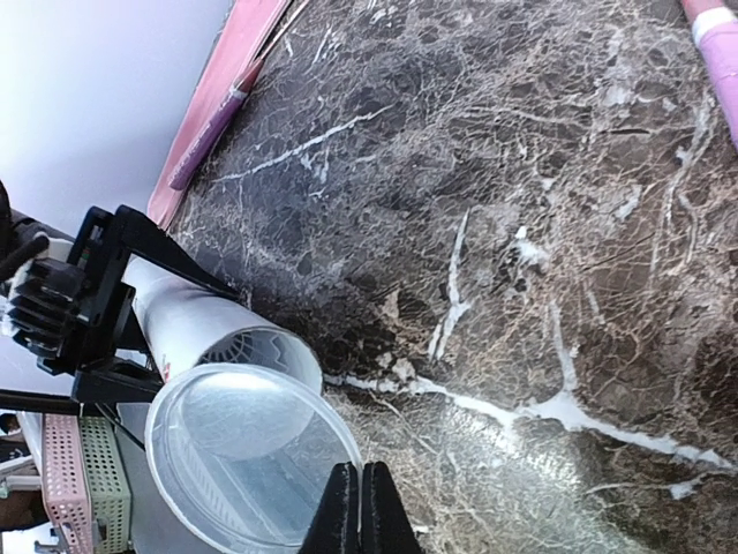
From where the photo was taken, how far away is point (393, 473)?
0.610ft

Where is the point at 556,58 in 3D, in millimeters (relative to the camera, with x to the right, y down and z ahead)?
(96, -106, 154)

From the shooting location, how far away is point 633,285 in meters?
0.122

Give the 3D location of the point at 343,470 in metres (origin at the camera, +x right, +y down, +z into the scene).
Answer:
(-0.004, 0.045, 0.085)

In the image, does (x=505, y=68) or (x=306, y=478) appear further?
(x=505, y=68)

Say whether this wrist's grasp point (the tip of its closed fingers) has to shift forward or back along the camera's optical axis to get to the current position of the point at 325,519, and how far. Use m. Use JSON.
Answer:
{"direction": "back", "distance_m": 0.027}

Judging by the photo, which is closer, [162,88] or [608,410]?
[608,410]

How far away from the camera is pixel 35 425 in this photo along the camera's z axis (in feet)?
1.928

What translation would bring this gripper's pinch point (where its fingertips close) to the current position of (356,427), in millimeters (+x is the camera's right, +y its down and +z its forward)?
(-1, 31, 116)

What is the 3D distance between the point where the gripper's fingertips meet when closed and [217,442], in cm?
4.1

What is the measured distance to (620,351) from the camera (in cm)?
12.2

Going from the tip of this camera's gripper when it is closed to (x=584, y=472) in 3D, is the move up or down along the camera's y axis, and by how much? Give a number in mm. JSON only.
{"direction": "down", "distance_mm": 22}

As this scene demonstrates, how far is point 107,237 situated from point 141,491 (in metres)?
0.543

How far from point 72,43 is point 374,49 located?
619 millimetres

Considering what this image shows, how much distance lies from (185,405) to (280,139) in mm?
279

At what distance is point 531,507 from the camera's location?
0.133m

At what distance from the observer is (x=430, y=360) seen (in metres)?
0.184

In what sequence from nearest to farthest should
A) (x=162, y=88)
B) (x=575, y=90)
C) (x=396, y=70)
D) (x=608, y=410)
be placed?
1. (x=608, y=410)
2. (x=575, y=90)
3. (x=396, y=70)
4. (x=162, y=88)

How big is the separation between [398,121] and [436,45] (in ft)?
0.184

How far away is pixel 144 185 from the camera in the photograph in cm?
64.8

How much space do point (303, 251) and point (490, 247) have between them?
0.141 meters

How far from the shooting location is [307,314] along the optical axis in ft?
0.850

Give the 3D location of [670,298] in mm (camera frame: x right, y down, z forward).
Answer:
(112, 7, 111)

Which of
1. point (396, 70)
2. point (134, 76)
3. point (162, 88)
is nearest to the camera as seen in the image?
point (396, 70)

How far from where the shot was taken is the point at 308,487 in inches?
3.78

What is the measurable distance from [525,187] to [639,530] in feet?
0.491

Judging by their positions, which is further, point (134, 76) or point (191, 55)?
point (191, 55)
